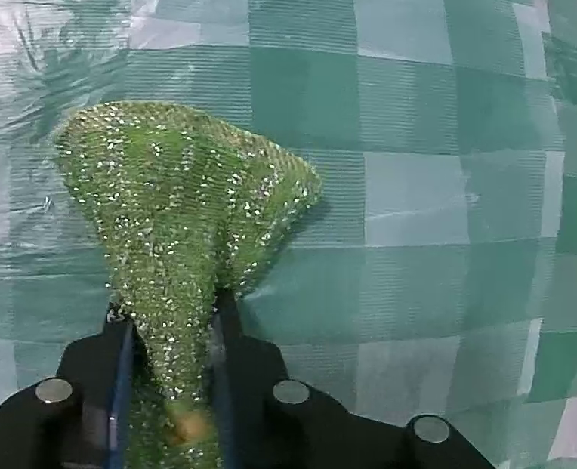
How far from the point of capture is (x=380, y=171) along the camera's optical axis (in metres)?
0.142

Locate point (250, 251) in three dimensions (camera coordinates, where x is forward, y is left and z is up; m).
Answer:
(0.124, 0.010, -0.005)

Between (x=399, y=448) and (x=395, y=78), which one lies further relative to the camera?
(x=395, y=78)

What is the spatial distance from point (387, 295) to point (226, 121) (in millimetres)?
72

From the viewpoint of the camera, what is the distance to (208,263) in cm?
11.4

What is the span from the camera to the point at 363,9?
0.139 metres

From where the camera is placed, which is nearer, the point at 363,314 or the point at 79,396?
the point at 79,396

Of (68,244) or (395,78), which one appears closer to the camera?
(68,244)

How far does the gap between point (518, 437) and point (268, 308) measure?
0.125m

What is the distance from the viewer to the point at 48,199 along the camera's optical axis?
0.393ft

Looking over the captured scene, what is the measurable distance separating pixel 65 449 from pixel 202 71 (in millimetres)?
105

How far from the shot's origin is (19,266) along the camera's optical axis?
4.67 inches

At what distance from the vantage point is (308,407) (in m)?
0.081

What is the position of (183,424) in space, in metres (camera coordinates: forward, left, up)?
(0.108, 0.024, -0.048)

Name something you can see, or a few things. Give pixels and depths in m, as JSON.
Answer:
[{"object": "glittery green scouring cloth", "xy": [184, 197], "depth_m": 0.113}]

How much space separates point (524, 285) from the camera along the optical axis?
0.157 meters

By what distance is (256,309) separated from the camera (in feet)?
0.444

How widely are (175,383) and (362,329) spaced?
0.202 ft
